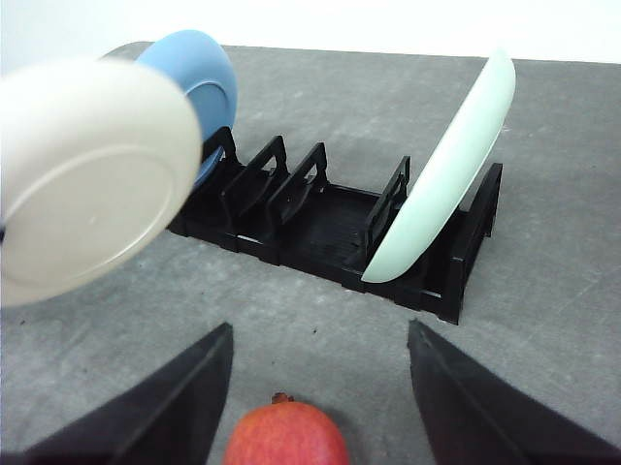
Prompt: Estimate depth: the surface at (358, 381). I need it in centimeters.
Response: 33.7

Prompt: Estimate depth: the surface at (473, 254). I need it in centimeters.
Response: 37.8

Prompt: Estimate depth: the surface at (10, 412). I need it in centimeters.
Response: 36.3

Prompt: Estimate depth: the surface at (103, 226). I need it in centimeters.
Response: 31.0

